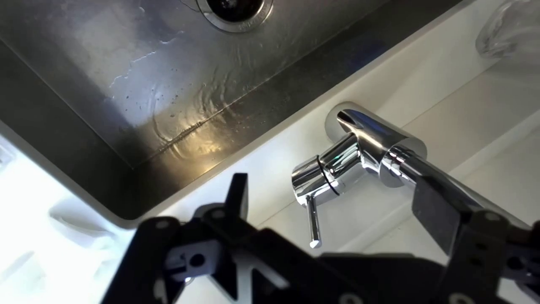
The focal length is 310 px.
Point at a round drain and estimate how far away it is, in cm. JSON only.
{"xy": [235, 15], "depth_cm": 45.5}
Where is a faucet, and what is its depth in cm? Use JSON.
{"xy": [376, 150], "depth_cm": 29.3}
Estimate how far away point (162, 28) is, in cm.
42.5
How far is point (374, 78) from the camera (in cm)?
36.2
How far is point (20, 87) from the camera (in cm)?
36.2
